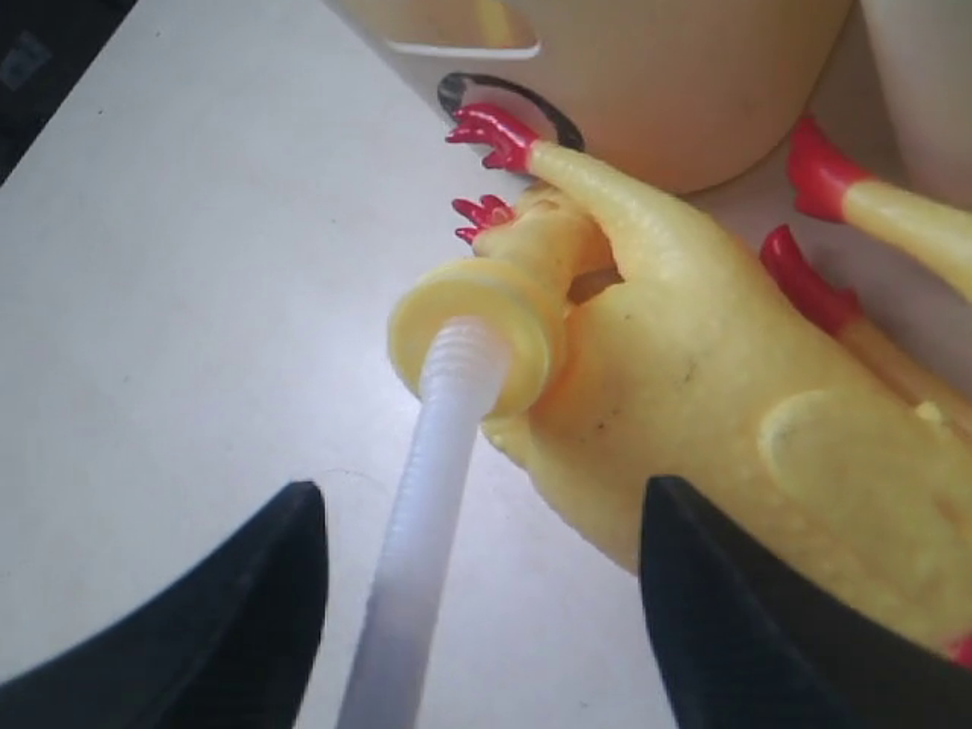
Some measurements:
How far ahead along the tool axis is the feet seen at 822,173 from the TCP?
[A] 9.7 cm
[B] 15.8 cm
A

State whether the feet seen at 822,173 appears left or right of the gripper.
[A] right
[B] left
A

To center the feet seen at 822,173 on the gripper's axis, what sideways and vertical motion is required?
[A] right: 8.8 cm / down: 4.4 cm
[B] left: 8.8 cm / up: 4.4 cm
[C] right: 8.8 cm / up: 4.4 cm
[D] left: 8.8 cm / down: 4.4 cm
C

